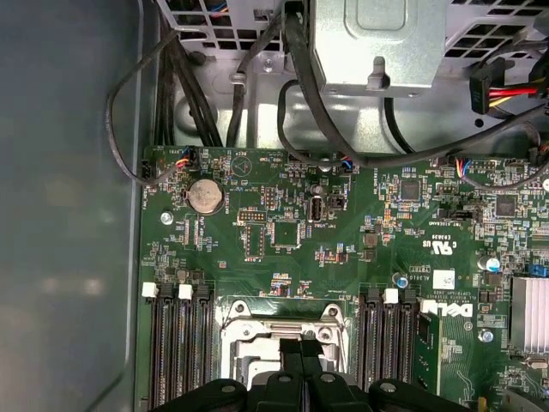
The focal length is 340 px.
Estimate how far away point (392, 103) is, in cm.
20.8
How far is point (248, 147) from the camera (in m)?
0.220
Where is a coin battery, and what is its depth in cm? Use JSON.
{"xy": [204, 196], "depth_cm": 20.0}
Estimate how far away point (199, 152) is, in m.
0.206
